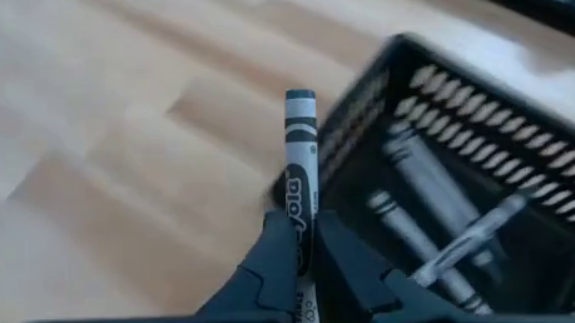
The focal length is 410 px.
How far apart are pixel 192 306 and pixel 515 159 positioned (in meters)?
0.180

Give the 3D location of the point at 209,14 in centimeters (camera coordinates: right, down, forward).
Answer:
(-5.3, -9.9, 27.3)

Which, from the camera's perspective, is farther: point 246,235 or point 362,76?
point 246,235

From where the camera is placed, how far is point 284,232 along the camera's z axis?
0.092m

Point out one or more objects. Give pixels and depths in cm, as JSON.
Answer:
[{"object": "grey crayon", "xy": [300, 164], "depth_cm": 10.3}]

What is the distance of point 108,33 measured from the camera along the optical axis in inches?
10.45

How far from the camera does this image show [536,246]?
0.213m

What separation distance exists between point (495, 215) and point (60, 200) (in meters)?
0.230

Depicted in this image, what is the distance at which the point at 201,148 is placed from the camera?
9.27 inches

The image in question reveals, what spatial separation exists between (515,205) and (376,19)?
14.5 centimetres

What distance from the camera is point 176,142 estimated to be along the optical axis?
236mm

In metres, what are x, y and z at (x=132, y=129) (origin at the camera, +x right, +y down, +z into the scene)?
(-0.093, -0.019, 0.239)

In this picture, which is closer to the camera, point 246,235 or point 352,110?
point 352,110

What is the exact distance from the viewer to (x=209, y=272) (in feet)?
0.685

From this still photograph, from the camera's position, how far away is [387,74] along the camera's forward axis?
0.207 m

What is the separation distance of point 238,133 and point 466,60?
0.499 ft

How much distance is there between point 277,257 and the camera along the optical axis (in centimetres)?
7.9

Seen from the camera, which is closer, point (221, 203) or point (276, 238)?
point (276, 238)
